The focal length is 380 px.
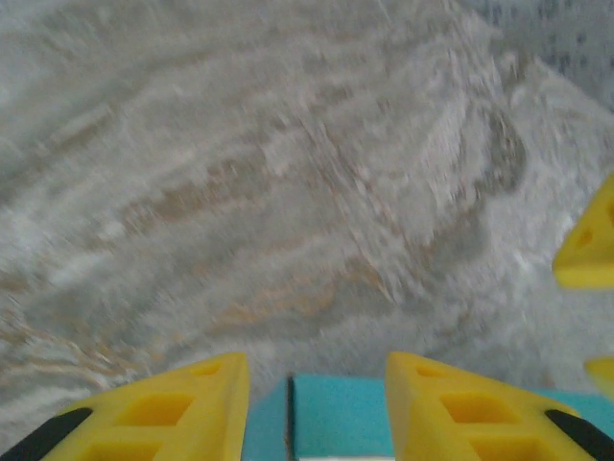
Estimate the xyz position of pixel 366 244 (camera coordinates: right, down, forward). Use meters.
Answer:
(0.044, 0.011, 0.303)

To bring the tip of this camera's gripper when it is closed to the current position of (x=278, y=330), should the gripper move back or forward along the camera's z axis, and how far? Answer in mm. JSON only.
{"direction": "forward", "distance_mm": 166}

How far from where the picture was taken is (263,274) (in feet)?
0.893

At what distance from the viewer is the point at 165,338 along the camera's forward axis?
24.0 cm

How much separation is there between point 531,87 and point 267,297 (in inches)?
15.87

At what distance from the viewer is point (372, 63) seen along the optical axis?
1.282 feet

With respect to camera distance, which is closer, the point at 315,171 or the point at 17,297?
the point at 17,297

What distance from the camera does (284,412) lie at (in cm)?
12.6

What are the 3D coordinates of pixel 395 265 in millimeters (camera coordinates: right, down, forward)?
(67, 28, 301)

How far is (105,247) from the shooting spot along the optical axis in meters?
0.253

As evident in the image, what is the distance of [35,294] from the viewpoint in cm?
23.2

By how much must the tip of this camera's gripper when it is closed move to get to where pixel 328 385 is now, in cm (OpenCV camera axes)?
(0.4, 1.8, 3.5)

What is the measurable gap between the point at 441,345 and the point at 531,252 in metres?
0.136

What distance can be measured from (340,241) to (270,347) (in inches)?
3.82

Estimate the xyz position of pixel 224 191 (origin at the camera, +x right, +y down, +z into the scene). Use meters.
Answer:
(-0.068, -0.030, 0.291)

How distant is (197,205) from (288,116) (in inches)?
4.64

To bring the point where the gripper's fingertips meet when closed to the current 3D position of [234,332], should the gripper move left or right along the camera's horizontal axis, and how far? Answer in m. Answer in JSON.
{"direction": "left", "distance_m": 0.053}

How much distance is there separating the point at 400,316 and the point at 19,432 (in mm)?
247

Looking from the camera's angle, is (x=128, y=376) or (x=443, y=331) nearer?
(x=128, y=376)

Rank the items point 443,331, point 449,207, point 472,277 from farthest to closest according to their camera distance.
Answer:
1. point 449,207
2. point 472,277
3. point 443,331

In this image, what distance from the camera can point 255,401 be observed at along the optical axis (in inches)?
9.34

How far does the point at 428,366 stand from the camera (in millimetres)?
80

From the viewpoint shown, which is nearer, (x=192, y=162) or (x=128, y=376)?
(x=128, y=376)

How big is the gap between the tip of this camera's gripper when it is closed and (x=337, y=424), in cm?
3.8

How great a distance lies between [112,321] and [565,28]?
620 millimetres

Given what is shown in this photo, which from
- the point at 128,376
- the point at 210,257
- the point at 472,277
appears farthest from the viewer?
the point at 472,277

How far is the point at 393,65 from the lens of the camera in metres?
0.397
